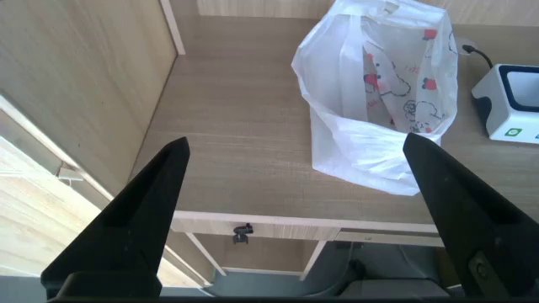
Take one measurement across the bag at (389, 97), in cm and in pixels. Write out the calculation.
Actual size ≈ 19.4 cm
Edge pixels: (303, 97), (457, 97)
Size in pixels = 457 - 303 = 154 px
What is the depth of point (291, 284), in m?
0.936
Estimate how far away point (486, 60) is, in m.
0.508
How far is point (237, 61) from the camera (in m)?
0.523
